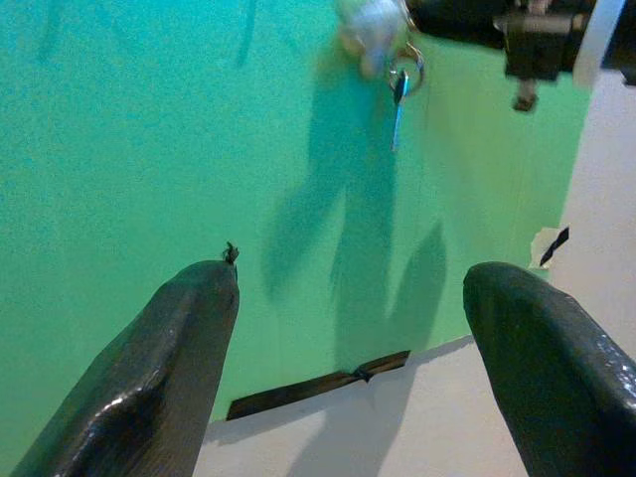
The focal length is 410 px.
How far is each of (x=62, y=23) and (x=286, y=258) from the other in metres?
0.16

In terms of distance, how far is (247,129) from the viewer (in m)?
0.21

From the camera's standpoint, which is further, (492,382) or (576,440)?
(492,382)

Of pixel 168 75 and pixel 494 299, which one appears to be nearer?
pixel 494 299

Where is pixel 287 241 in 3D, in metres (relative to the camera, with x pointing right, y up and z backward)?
(-0.021, 0.000, -0.247)

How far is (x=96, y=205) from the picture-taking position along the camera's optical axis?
193 mm

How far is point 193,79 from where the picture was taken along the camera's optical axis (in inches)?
7.68

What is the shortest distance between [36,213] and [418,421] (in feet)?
1.15

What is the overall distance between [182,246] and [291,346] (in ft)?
0.34

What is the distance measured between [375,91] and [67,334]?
21.5 centimetres

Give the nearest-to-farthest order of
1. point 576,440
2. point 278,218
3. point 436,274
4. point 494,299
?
point 576,440
point 494,299
point 278,218
point 436,274

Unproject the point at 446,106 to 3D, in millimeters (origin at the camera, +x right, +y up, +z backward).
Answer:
(83, 90, -266)

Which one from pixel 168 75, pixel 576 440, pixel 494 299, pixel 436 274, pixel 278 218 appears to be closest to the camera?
pixel 576 440

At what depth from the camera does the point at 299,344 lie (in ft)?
0.90

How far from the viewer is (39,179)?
0.18 m

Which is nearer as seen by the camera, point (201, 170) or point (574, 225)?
point (201, 170)

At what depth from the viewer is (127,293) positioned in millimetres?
213

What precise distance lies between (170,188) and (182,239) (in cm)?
2.9

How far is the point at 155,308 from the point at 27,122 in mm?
150

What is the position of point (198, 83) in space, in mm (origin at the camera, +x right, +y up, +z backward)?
(-61, 78, -197)

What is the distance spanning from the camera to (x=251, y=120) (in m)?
0.21

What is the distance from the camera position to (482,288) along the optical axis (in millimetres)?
92

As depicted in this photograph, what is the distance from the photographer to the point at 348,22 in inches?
8.61
